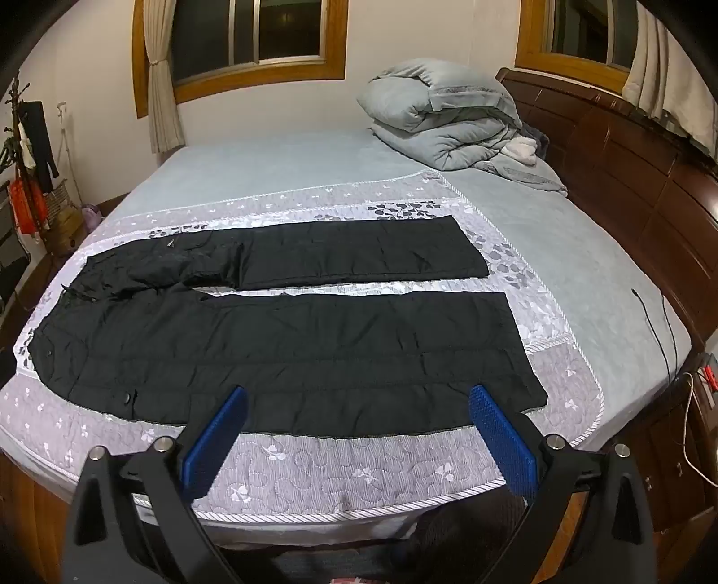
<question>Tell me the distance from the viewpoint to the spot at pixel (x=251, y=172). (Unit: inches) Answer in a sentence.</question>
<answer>The camera is separated from the spot at pixel (x=251, y=172) by 35.9 in.</answer>
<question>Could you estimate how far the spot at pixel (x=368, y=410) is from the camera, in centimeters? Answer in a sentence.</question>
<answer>The distance between the lens and the spot at pixel (x=368, y=410) is 30.0 cm.</answer>
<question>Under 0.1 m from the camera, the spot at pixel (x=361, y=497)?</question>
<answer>no</answer>
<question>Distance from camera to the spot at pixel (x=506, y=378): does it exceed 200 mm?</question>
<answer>yes</answer>
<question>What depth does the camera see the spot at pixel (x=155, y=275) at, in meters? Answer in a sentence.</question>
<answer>In camera coordinates, the spot at pixel (x=155, y=275) has a depth of 0.394 m.</answer>
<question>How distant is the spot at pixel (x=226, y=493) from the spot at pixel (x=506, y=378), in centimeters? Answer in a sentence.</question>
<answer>The 3D distance between the spot at pixel (x=506, y=378) and the spot at pixel (x=226, y=493) comes to 37.4 cm.</answer>
